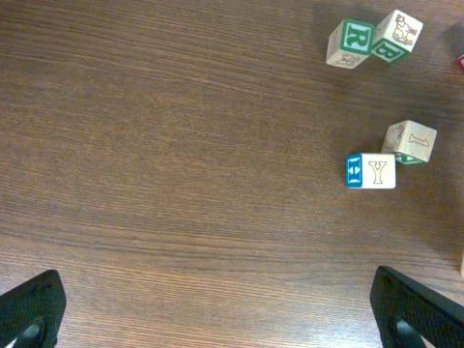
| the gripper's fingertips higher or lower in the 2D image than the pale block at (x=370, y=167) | lower |
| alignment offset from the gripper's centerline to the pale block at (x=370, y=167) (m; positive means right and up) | +0.13, -0.04 |
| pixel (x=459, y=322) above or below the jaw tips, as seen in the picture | below |
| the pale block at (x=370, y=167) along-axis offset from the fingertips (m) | 0.18 |
